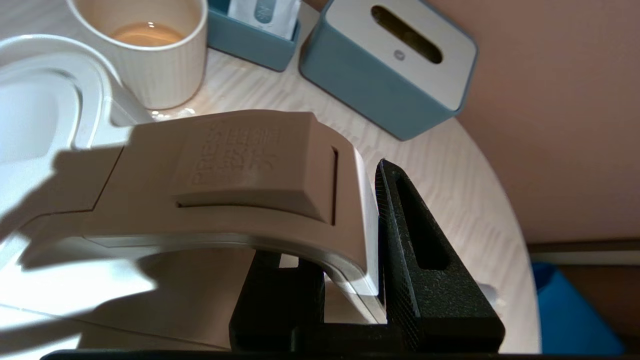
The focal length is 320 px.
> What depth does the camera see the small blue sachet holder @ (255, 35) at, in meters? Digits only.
0.315
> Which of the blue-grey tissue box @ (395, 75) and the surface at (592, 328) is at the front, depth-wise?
blue-grey tissue box @ (395, 75)
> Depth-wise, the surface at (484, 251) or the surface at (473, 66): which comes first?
surface at (473, 66)
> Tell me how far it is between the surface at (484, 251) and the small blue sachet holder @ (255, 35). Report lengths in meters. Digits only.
0.367
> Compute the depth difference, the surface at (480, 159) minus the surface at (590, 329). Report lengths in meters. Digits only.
-0.172
